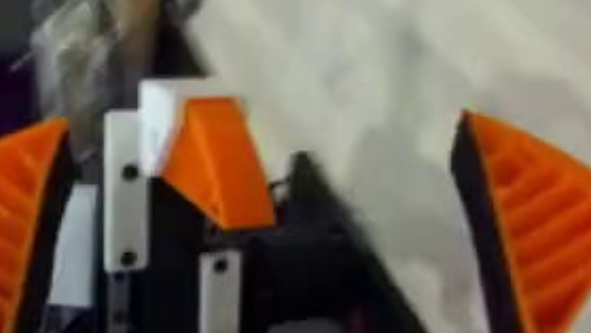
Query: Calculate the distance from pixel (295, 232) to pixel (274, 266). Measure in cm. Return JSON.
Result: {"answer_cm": 5.1}
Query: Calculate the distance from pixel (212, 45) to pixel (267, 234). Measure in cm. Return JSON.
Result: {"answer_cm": 32.5}
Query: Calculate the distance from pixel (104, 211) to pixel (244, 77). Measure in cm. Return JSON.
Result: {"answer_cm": 39.3}
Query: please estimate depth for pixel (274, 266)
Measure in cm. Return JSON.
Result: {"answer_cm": 51.5}
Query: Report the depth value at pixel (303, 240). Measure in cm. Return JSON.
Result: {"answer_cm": 53.3}
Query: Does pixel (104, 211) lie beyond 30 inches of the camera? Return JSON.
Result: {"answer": false}
